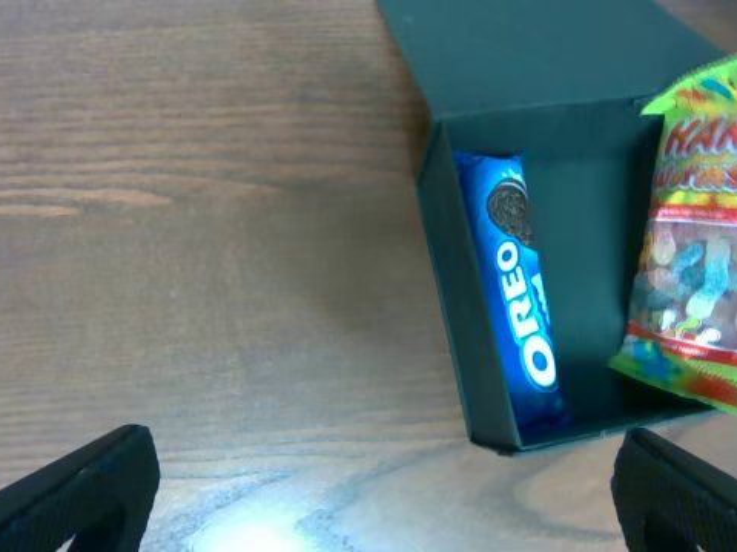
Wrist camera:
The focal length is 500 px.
> Q: lateral offset of the box near column 539, row 71 from the end effector's fingertips. I need it in metres.
Probably 0.101 metres to the right.
> How far off is the box near column 539, row 71 from whoever took this picture? I need it in metres.
The camera is 0.315 metres from the box near column 539, row 71.
> tool tip to the Oreo packet near column 492, row 175, distance please
I need it in metres.
Around 0.245 metres, I'd say.
